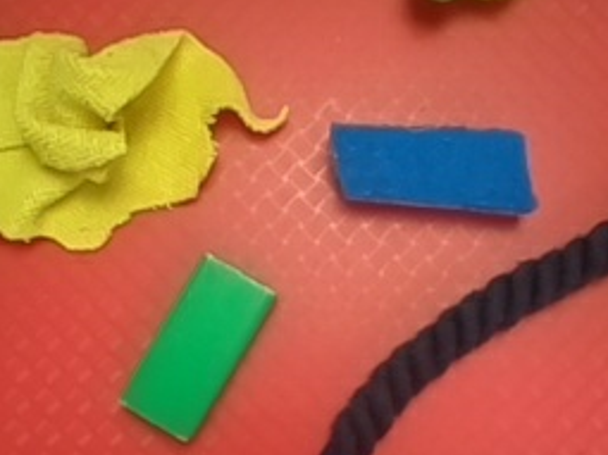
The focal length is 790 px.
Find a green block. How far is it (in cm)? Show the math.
Position in the image: (206, 334)
Edges: (154, 422), (243, 275)
Size in the image = √((243 − 154)² + (422 − 275)²) = 172 px
Physical size ≈ 5.9 cm
Distance = focal length × physical size / size in the image = 790 × 5.9 / 172 = 27.1 cm
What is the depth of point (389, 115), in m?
0.292
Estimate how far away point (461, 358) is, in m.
0.276
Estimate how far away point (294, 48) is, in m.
0.292
